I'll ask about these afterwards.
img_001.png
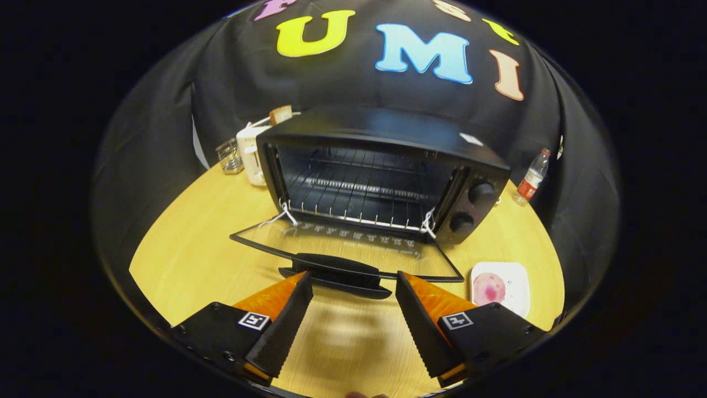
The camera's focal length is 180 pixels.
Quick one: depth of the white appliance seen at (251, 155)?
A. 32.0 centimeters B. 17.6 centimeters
A
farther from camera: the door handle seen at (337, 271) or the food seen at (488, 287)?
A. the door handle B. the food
B
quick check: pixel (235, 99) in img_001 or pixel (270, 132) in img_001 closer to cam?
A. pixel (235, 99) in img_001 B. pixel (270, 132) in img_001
B
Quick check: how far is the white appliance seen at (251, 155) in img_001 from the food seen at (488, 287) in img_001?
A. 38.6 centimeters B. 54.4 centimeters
B
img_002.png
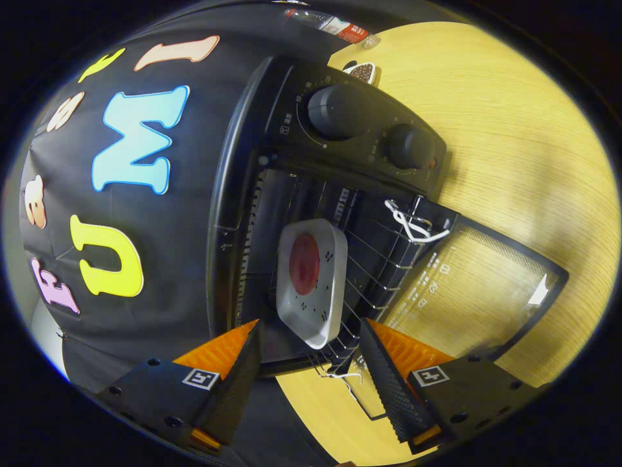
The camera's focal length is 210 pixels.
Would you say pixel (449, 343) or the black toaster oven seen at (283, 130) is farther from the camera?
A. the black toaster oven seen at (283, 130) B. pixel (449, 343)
B
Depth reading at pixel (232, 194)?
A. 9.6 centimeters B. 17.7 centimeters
A
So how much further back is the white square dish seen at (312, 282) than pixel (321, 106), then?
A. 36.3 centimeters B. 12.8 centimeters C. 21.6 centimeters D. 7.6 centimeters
B
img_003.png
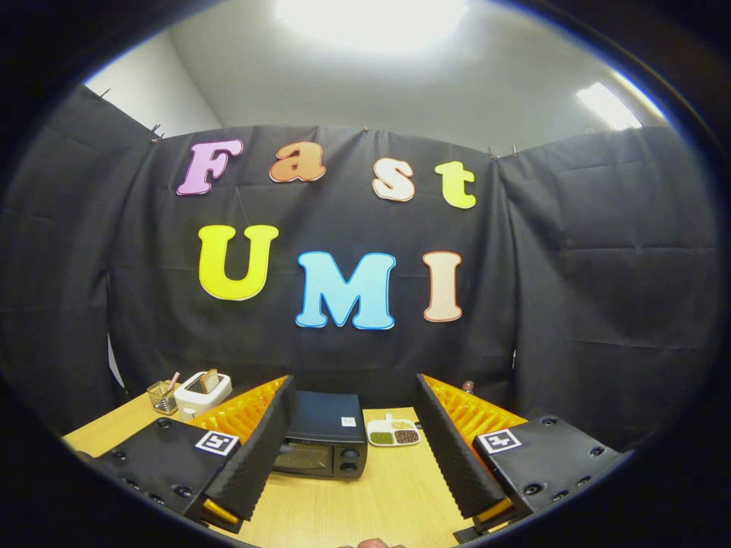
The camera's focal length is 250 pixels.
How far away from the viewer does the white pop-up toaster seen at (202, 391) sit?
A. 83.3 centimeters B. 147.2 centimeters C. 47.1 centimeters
C
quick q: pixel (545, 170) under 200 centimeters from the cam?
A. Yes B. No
A
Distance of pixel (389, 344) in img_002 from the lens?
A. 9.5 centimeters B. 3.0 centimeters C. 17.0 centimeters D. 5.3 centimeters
A
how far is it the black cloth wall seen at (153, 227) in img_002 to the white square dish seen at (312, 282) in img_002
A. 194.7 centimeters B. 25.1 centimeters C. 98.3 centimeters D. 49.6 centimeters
D
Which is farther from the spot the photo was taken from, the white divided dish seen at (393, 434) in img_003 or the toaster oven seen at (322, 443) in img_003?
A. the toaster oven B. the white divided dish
B
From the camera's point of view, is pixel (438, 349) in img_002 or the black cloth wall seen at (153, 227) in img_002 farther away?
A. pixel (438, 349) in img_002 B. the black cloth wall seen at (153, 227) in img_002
B
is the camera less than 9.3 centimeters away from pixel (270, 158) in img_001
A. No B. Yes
A
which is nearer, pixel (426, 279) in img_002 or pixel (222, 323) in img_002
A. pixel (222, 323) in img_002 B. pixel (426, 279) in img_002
A
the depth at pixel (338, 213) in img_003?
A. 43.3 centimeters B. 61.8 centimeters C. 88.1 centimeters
C
